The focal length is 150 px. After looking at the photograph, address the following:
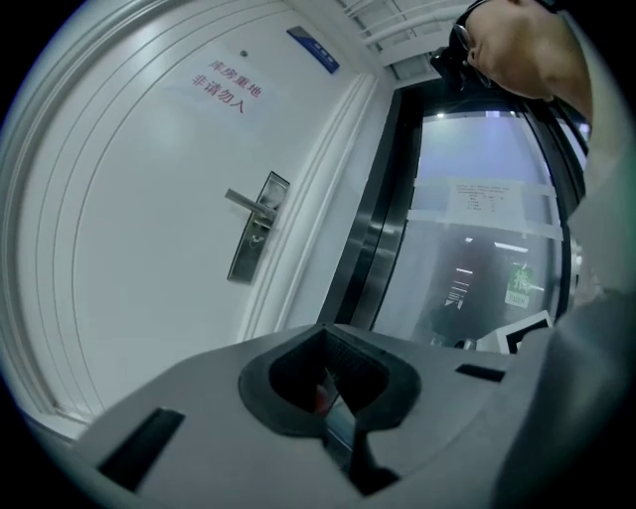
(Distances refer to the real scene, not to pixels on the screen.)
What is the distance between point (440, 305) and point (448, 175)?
0.60 meters

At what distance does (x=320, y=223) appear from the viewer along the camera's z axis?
48.5cm

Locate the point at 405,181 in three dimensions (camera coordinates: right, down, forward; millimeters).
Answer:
(439, -368, 658)

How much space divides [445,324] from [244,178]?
0.82 m

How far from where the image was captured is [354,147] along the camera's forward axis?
56.1cm

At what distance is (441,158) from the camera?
57.1 centimetres

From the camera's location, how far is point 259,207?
1.127 ft

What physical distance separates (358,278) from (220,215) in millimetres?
536

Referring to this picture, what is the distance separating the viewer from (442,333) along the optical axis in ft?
1.39

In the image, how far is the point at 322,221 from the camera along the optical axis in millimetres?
488

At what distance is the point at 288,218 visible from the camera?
435mm

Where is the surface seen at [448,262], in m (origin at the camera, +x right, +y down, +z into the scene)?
(0.500, 0.036, 0.476)

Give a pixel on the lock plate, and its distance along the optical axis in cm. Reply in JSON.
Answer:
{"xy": [255, 239], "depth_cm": 40.3}

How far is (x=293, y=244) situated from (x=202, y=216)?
0.850 ft

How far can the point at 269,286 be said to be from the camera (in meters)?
0.43

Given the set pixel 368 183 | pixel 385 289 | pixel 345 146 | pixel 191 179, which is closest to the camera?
pixel 191 179

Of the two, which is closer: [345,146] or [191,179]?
[191,179]

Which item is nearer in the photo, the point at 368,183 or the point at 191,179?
the point at 191,179
